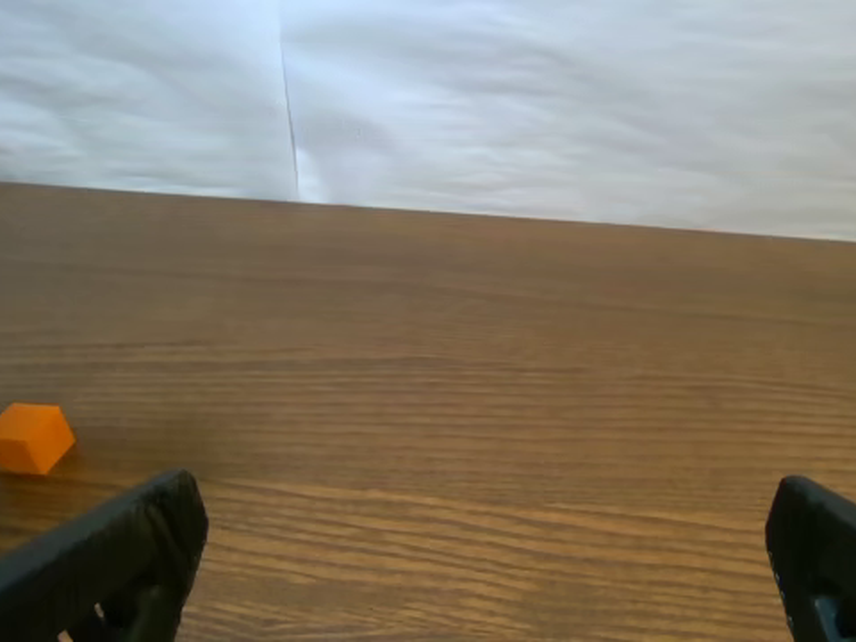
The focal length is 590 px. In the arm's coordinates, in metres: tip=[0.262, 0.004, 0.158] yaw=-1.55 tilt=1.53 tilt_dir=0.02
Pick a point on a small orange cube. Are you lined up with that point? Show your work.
Small orange cube: pixel (25, 437)
Going straight down, the gripper lands: below the image
Offset right in the image: about -0.235 m
Offset up in the image: about 0.155 m
Image right, in the arm's axes = (cos(yaw), sin(yaw)) = (cos(-1.55), sin(-1.55)) = (0.021, -1.000)
Image up, in the arm's axes = (-sin(yaw), cos(yaw)) = (1.000, 0.021)
Move = offset right * image right + offset up * image up = -0.235 * (0.021, -1.000) + 0.155 * (1.000, 0.021) = (0.150, 0.238) m
Goal = tip + move = (0.262, 0.004) + (0.150, 0.238) = (0.412, 0.242) m
Distance to move = sqrt(0.150^2 + 0.238^2) = 0.281 m
Lined up (within 0.02 m)? 0.281 >= 0.02, so no
